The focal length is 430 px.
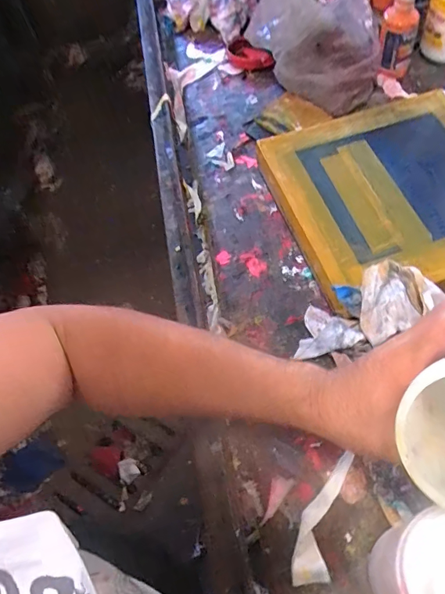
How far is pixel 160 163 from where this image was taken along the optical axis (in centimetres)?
79.6

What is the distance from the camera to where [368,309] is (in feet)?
1.61

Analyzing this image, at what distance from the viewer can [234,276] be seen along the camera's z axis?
0.63 m

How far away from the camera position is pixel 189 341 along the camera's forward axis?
1.198ft

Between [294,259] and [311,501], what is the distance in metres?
0.34

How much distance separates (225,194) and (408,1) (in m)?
0.47

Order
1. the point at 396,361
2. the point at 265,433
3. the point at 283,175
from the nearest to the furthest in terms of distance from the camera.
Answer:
the point at 396,361 → the point at 265,433 → the point at 283,175

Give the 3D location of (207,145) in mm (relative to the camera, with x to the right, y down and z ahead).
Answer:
(-17, -258, 814)

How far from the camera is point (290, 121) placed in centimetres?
83.8

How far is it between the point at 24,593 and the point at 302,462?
305mm

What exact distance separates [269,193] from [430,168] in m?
0.24

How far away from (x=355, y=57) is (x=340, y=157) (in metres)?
0.26

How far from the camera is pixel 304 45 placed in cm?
77.4

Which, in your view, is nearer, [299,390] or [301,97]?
[299,390]

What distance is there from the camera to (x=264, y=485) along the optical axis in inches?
18.02

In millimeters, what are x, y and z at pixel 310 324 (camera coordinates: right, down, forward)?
(116, 37, 544)

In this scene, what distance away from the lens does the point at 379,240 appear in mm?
563

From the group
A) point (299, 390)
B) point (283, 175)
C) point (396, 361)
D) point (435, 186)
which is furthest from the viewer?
point (283, 175)

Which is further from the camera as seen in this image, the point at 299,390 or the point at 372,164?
the point at 372,164

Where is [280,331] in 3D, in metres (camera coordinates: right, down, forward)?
(0.080, 0.048, 0.567)

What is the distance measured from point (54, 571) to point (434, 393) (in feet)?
0.96

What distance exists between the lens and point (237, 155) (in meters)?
0.77
